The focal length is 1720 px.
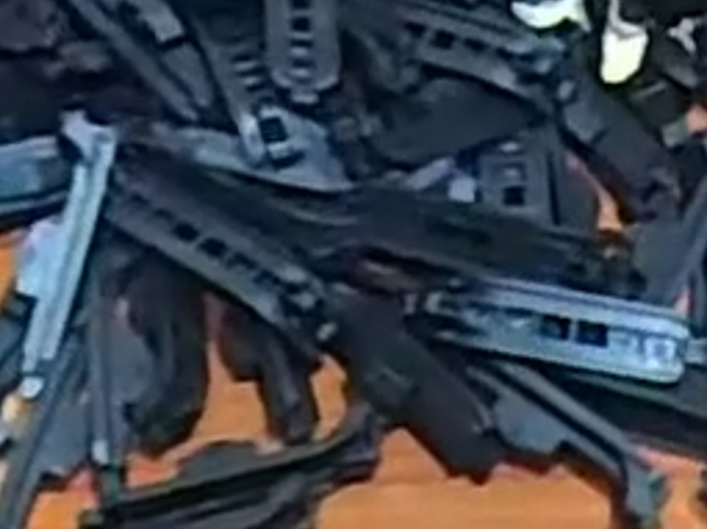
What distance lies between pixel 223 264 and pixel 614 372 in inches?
4.13

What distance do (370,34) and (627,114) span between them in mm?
75

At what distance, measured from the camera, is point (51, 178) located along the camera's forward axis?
1.556 ft

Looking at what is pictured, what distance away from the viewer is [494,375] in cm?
43.8

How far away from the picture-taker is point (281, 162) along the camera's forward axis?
45.2 centimetres

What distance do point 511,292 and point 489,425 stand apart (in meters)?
0.035

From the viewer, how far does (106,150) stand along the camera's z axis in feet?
1.518

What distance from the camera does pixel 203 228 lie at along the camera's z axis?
18.04 inches

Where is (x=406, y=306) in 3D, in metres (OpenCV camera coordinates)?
(0.014, 0.011, 0.445)

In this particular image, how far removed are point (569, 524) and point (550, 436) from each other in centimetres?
2.3

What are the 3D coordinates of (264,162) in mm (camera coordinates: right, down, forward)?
(-22, -26, 451)

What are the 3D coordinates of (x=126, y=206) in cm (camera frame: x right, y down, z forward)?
(-5.9, -1.5, 46.5)

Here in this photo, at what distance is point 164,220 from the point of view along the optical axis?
0.462m

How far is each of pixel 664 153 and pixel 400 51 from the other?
0.078 metres

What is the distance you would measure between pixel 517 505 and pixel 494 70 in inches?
4.92

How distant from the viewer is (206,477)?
437 millimetres

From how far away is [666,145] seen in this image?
474 mm

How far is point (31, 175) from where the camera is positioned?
474 millimetres
